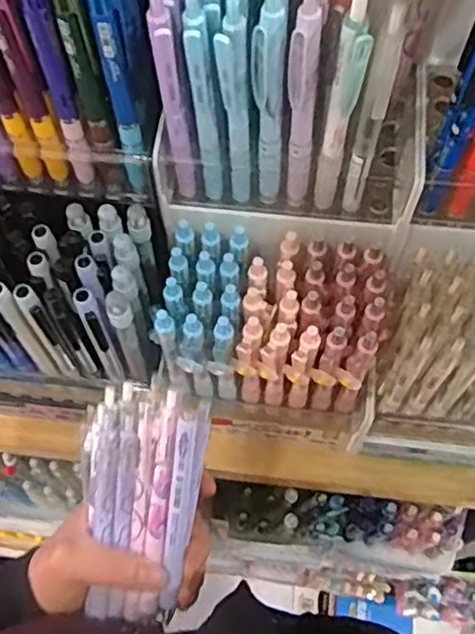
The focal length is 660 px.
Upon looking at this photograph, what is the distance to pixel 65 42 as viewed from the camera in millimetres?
301

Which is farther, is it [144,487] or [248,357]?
[248,357]

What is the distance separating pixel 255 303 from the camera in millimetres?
368

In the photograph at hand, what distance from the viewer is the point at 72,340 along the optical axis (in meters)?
0.391

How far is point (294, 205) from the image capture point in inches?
15.12

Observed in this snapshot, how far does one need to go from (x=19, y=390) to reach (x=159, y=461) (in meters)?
0.187

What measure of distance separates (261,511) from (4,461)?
23.6 centimetres

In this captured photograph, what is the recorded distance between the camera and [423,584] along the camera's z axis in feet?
3.286

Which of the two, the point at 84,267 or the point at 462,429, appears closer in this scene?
the point at 84,267

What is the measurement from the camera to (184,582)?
34.9cm

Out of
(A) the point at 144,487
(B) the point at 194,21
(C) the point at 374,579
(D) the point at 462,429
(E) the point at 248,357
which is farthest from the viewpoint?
(C) the point at 374,579

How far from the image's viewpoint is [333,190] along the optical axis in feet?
1.221

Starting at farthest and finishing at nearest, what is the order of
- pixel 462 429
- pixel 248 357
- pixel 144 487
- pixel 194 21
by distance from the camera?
pixel 462 429
pixel 248 357
pixel 144 487
pixel 194 21

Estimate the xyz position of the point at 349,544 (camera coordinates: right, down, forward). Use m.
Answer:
(0.105, 0.215, 0.615)

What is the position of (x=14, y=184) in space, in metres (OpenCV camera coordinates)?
(-0.134, -0.079, 0.394)

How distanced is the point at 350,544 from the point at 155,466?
0.347 meters

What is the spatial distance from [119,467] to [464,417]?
22.9 cm

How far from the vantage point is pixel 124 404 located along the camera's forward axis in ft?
1.188

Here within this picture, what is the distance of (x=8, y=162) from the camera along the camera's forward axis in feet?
1.240

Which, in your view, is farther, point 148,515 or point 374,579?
point 374,579

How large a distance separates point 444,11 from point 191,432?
0.253m

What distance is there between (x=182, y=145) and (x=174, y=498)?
185mm

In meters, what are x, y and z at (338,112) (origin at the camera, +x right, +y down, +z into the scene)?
(0.048, -0.097, 0.314)
